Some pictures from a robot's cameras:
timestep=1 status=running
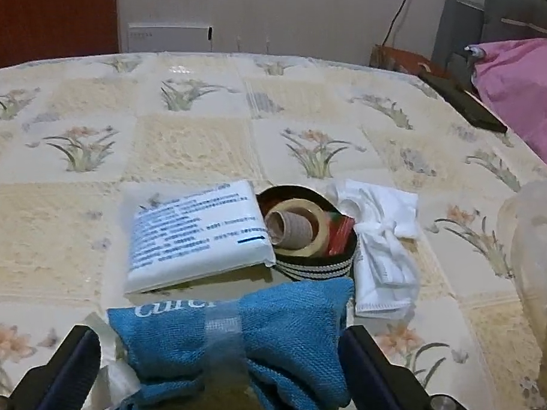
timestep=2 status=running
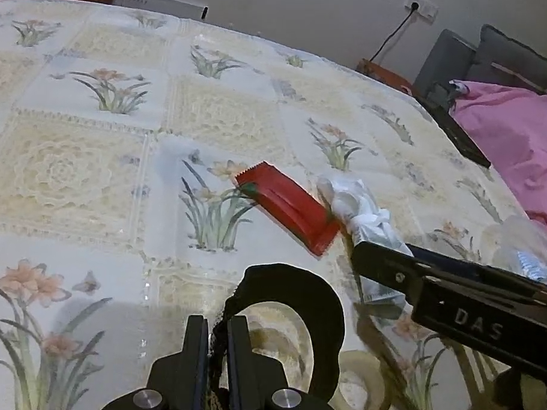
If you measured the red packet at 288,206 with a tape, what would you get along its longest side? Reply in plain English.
Roughly 0.072m.
